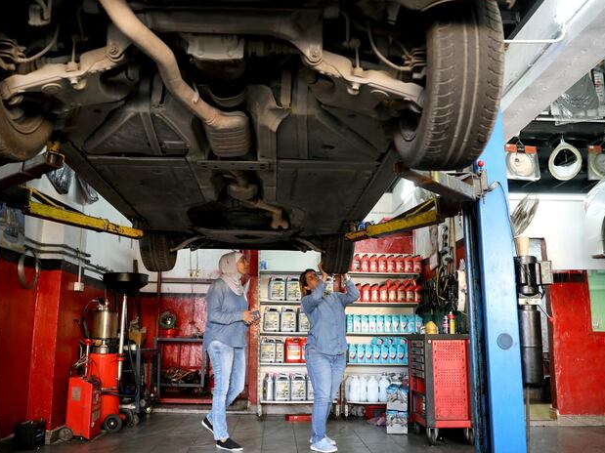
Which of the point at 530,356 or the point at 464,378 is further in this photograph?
the point at 464,378

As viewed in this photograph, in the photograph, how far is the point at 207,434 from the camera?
4.76 m

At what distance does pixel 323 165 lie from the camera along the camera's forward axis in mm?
2462

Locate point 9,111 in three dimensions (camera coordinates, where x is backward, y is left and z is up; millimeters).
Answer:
(-1654, 974, 382)

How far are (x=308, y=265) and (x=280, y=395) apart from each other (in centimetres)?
164

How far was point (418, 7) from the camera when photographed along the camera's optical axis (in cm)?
143

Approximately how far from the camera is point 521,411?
8.06 feet

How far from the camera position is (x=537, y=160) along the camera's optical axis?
5.98 metres

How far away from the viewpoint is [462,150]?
168cm

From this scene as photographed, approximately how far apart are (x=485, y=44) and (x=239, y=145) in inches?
41.3

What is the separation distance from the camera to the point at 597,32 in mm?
2832

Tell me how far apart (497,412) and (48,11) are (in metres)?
2.47

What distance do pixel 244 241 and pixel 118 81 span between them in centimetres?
236

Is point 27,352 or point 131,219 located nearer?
point 131,219

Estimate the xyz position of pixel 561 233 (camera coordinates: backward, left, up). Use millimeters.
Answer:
(-6103, -3089, -86)

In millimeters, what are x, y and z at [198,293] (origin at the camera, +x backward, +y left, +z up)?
(-7028, 1446, -933)

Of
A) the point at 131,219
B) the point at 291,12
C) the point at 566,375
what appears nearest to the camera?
the point at 291,12

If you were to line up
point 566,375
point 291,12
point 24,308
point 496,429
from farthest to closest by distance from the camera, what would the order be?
1. point 566,375
2. point 24,308
3. point 496,429
4. point 291,12

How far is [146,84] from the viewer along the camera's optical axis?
1.95 metres

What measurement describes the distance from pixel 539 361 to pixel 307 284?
222cm

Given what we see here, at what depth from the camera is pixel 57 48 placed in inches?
66.2

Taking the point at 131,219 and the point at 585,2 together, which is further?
the point at 131,219

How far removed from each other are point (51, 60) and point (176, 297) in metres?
5.65
